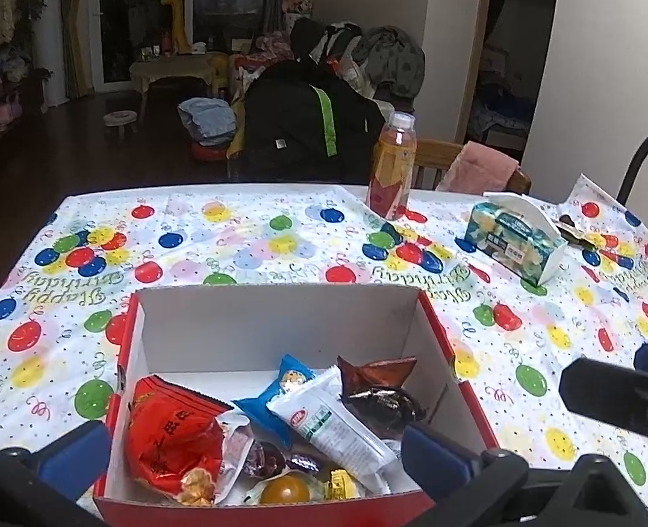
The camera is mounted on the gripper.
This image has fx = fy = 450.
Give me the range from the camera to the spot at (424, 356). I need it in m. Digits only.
0.422
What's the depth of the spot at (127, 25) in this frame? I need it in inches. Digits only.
163.2
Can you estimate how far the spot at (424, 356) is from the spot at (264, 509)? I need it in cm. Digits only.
23.9
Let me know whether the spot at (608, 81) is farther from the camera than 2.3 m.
no
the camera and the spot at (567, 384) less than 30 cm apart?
yes
